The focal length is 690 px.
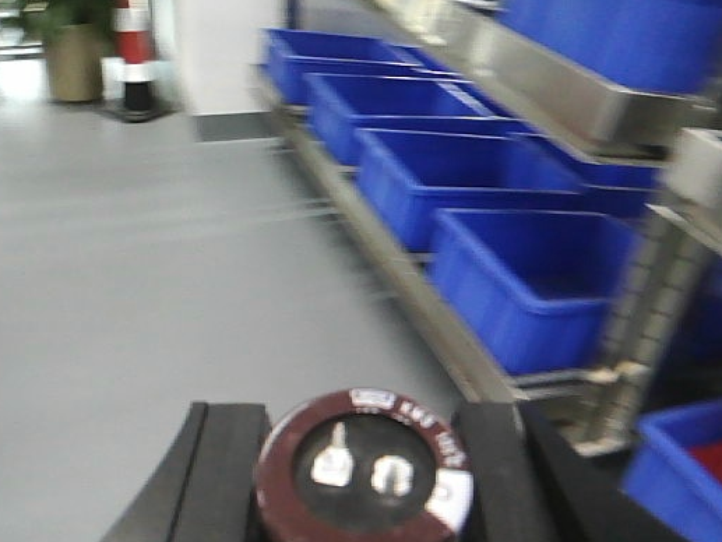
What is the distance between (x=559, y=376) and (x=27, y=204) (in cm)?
176.4

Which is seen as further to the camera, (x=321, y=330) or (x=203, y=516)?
(x=321, y=330)

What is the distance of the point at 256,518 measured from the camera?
0.319 ft

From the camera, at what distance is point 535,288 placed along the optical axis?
1.565m

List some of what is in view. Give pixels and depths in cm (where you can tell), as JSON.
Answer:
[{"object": "dark maroon cylinder", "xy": [361, 489], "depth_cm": 10.1}, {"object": "bins", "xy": [528, 281]}]

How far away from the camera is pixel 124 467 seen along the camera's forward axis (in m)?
1.415

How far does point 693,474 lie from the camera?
2.886 ft

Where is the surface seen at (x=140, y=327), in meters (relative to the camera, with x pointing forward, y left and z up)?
(1.768, 0.561, -0.144)

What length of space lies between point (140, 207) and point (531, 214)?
132.7 cm

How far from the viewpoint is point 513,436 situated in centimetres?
11.3

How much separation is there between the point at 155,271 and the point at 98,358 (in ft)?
1.213

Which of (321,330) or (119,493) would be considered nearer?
(119,493)

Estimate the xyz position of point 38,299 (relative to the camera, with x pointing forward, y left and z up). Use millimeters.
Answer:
(1827, 844, -75)

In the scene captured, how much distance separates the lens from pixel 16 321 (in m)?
1.749

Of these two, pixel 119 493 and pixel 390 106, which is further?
pixel 390 106

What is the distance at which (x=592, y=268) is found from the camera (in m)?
1.590

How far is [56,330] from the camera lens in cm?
173.6

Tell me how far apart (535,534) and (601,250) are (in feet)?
5.081
